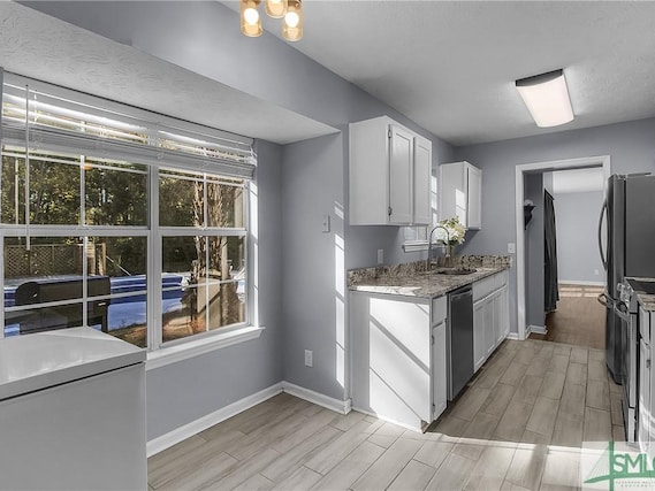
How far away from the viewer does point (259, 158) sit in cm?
286

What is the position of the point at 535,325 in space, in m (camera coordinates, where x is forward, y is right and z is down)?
(4.78, 2.79, 1.08)

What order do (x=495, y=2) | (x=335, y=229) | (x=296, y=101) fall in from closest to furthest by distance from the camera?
(x=495, y=2) < (x=296, y=101) < (x=335, y=229)

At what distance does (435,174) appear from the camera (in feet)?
14.3

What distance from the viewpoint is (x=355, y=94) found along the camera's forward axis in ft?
9.48

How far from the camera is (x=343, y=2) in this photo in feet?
6.21

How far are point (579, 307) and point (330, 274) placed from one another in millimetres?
5778

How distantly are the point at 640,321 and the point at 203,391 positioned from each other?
2.71m

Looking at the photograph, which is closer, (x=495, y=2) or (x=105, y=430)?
(x=105, y=430)

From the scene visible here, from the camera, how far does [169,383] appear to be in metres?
2.25

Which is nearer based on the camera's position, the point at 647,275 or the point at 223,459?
the point at 223,459

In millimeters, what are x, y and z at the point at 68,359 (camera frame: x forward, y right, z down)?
(1207, -862, 379)

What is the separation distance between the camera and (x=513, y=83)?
2868 millimetres

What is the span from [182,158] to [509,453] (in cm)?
272

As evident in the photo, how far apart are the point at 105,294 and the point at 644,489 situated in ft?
9.94

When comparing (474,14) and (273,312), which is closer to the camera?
(474,14)

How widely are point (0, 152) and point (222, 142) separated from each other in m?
1.29

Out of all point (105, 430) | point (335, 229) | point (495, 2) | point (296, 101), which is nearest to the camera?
point (105, 430)

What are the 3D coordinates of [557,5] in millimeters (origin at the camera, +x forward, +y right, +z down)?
(1919, 1236, -1292)

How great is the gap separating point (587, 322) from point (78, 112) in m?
6.40

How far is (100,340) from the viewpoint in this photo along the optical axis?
4.61 feet

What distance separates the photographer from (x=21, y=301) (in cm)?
177

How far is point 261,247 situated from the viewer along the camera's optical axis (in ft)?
9.47
